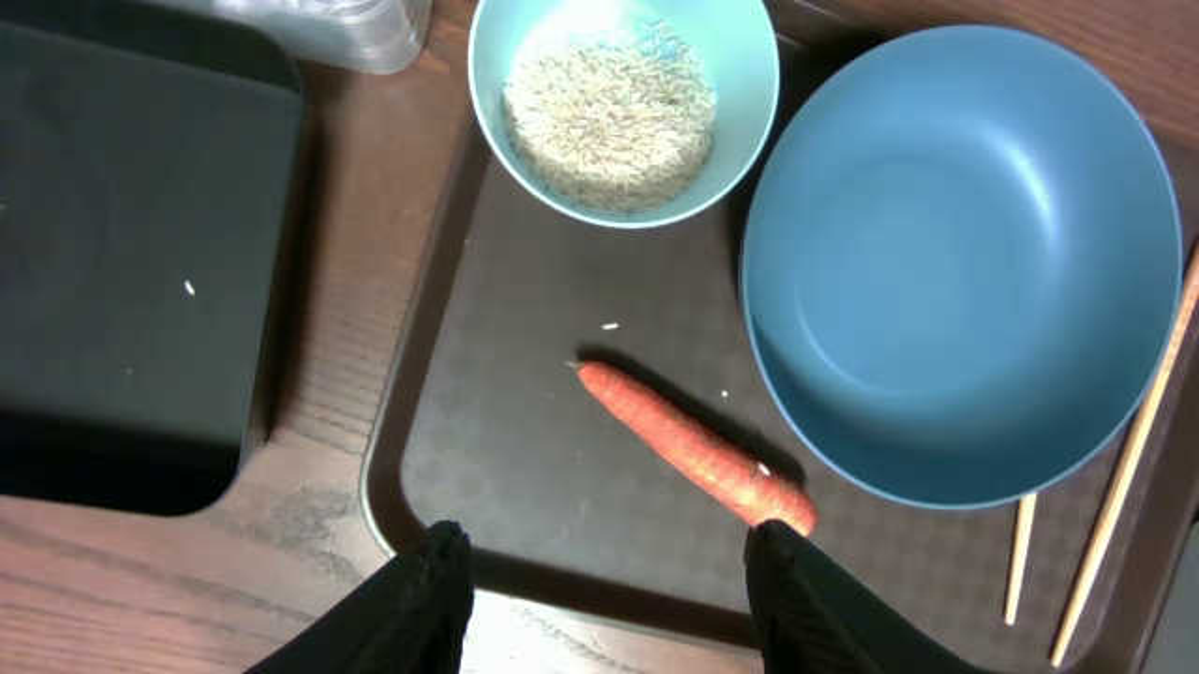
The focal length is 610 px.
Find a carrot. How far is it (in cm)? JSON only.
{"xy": [755, 493], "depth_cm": 26.9}
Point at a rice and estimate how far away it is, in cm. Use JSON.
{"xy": [609, 102], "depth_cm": 26.0}
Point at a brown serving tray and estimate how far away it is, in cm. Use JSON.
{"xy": [501, 455], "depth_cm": 28.1}
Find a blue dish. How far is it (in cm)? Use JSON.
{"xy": [963, 251], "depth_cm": 29.9}
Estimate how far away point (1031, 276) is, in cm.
29.8
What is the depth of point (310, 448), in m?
0.273
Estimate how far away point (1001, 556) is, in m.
0.316
